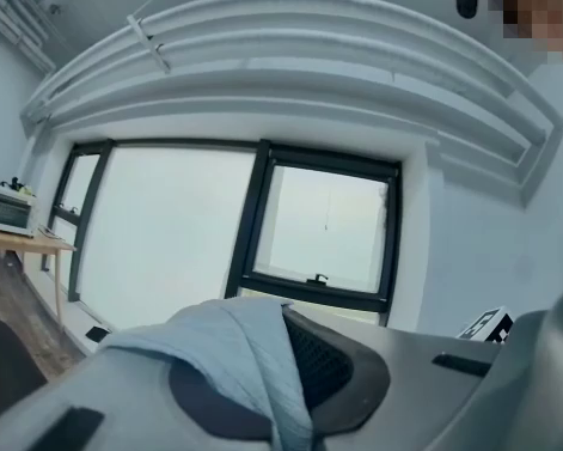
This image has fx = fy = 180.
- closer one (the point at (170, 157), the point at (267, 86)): the point at (267, 86)
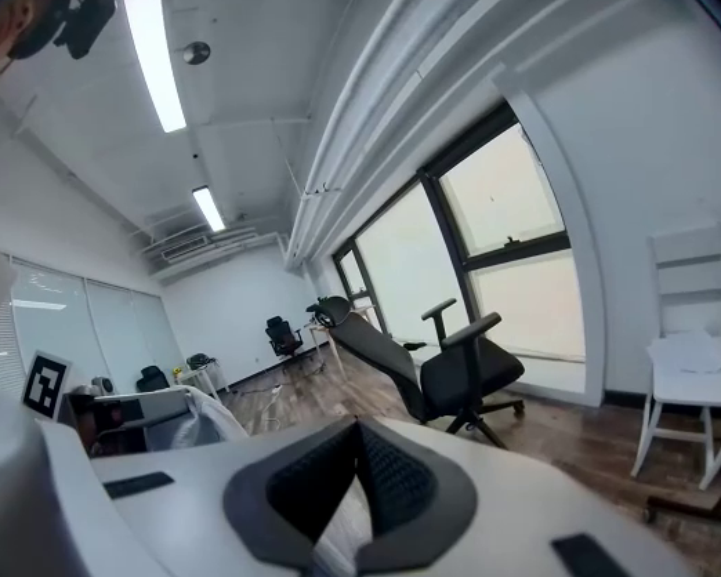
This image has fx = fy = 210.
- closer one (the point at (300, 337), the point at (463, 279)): the point at (463, 279)
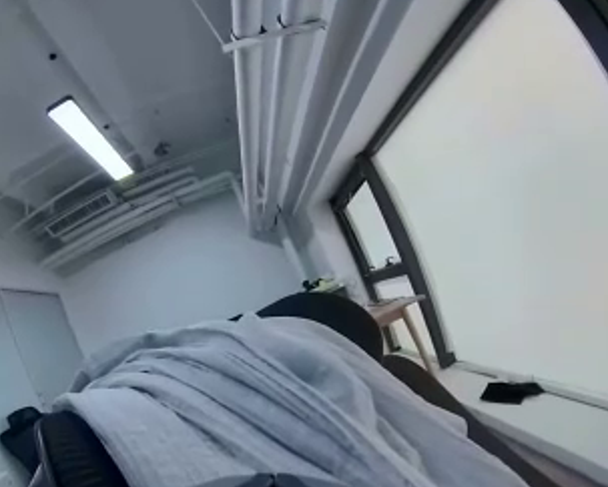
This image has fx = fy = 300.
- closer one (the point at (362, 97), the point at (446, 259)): the point at (362, 97)
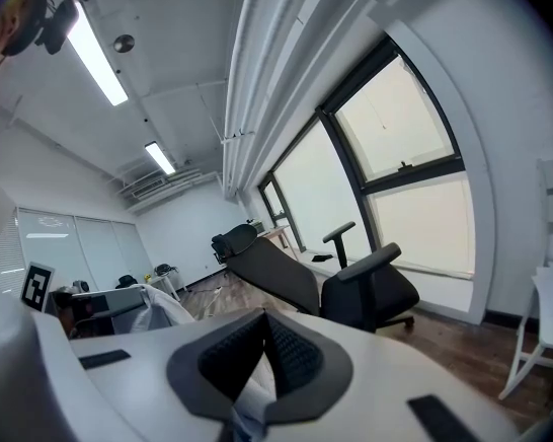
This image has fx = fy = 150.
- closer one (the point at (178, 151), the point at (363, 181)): the point at (363, 181)
